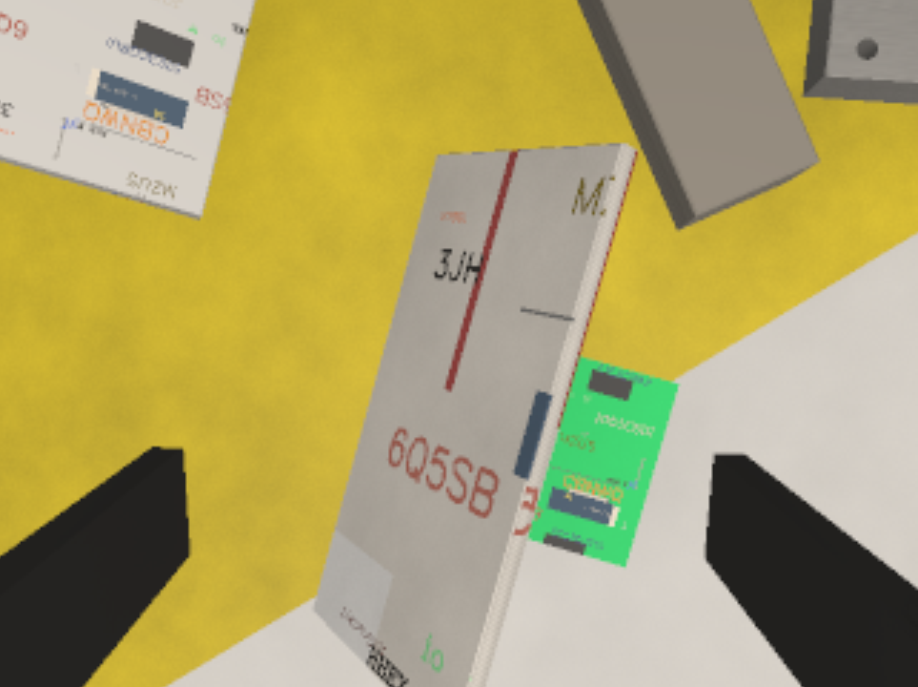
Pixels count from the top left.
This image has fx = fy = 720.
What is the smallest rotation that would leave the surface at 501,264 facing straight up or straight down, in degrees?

Around 48 degrees

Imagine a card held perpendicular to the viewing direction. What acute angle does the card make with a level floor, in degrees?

Around 5 degrees

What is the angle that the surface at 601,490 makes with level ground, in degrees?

Around 0 degrees

